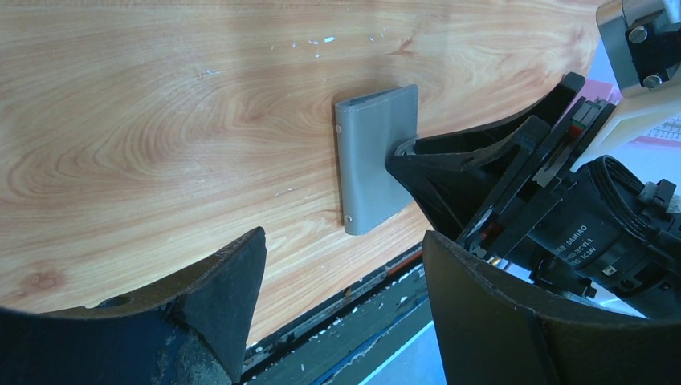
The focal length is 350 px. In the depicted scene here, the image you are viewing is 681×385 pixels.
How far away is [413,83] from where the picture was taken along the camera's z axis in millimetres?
270

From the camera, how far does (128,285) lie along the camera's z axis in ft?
0.61

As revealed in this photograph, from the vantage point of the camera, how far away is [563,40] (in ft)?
1.54

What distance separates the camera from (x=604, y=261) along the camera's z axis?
0.18 m

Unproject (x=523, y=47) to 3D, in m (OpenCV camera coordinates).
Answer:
(0.204, -0.172, 0.399)

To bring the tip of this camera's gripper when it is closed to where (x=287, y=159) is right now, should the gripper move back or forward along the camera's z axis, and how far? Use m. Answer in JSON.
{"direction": "forward", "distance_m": 0.078}

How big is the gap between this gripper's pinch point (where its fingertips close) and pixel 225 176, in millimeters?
91

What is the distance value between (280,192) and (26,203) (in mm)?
127

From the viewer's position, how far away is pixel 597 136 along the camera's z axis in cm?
16.0

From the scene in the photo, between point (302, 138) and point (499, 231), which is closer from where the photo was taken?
point (499, 231)

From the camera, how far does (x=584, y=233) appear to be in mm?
180

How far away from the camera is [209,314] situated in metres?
0.09

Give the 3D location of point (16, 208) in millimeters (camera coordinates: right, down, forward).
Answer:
(-137, 5, 143)

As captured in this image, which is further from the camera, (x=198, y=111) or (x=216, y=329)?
(x=198, y=111)

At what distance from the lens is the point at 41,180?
0.14 meters

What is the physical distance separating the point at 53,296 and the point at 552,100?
0.28 m

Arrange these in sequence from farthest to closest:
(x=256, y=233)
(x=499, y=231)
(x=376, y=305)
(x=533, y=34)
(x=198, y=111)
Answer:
(x=533, y=34)
(x=376, y=305)
(x=499, y=231)
(x=198, y=111)
(x=256, y=233)

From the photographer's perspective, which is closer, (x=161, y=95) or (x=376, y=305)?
(x=161, y=95)

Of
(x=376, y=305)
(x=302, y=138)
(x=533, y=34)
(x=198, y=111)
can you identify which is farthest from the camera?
(x=533, y=34)

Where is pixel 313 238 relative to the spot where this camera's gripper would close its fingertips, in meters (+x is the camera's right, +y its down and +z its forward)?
(-0.024, 0.016, 0.121)

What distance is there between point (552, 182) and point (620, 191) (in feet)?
0.14

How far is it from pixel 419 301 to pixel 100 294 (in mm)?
351

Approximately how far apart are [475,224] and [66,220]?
0.21m

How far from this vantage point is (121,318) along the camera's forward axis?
0.06 meters

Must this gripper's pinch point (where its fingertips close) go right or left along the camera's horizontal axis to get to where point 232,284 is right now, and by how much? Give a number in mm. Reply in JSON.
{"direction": "left", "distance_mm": 33}

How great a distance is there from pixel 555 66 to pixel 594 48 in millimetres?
163

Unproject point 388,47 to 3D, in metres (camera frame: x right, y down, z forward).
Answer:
(0.030, -0.109, 0.255)
